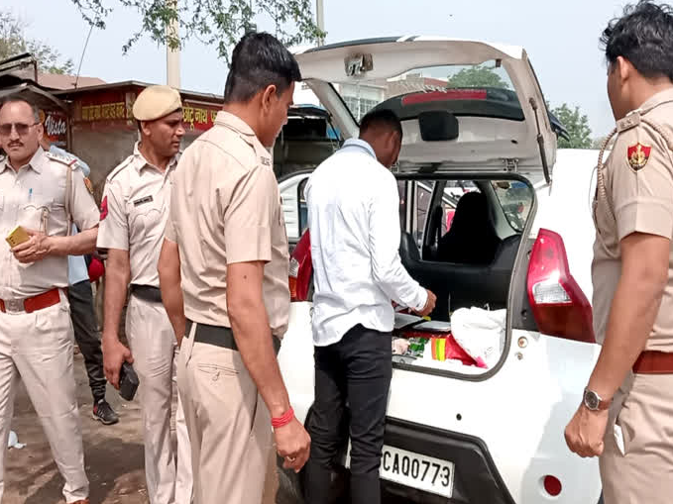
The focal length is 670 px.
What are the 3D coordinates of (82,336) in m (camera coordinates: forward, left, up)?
(4.73, 1.80, -0.60)

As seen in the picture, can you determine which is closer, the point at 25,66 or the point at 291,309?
the point at 291,309

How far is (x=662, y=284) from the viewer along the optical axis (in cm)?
166

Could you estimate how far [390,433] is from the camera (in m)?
2.56

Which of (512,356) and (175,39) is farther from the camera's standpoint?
(175,39)

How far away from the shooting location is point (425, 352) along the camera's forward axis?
2754 mm

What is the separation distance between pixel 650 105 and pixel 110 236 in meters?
2.15

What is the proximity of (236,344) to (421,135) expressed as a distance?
171 cm

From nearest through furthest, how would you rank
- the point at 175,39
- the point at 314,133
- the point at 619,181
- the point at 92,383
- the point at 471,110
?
1. the point at 619,181
2. the point at 471,110
3. the point at 92,383
4. the point at 175,39
5. the point at 314,133

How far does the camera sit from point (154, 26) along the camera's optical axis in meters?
6.72

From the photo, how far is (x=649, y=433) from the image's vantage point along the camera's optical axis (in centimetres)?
174

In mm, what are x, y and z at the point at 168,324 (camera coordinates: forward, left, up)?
(2921, 732, -316)

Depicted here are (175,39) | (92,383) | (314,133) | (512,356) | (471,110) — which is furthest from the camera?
(314,133)

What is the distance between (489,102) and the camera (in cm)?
282

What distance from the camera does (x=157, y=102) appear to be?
113 inches

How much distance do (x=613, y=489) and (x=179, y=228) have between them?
1.38 meters

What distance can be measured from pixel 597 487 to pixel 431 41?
1.61 m

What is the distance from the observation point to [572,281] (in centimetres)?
229

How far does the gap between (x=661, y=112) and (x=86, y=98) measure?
6528mm

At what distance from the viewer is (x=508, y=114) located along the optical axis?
109 inches

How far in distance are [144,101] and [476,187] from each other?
250 centimetres

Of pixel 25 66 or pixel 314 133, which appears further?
pixel 314 133

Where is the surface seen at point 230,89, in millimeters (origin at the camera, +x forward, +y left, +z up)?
(1959, 310, 476)
